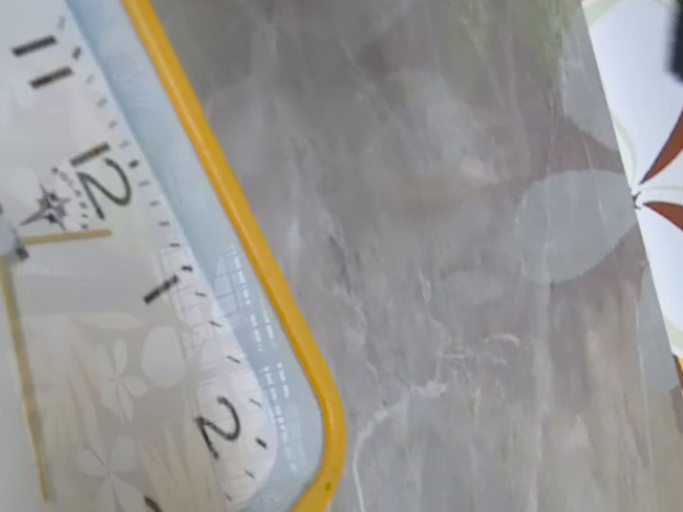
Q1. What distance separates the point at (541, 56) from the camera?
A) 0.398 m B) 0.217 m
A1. A

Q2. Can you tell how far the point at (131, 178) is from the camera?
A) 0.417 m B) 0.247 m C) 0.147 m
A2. C

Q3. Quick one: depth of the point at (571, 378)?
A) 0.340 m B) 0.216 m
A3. A

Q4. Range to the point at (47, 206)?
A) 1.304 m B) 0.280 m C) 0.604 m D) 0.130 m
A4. D

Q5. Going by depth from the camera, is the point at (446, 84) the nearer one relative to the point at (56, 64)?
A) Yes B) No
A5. B

